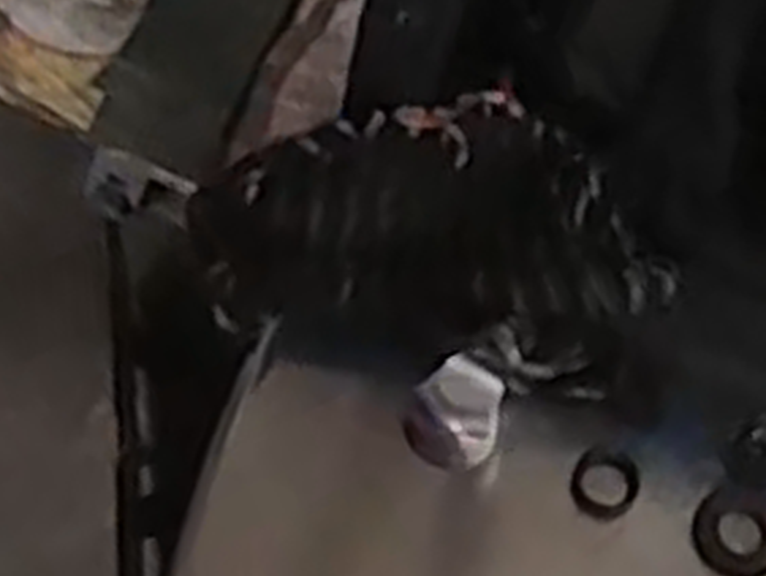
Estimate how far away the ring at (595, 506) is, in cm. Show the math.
Endpoints: (603, 447), (604, 520)
True size ≈ 2.3 cm
Apparent size = sqrt((604 - 603)^2 + (520 - 447)^2) = 73 px
Focal length ≈ 1560 px
Depth = focal length * true size / apparent size = 1560 * 2.3 / 73 = 49.2 cm
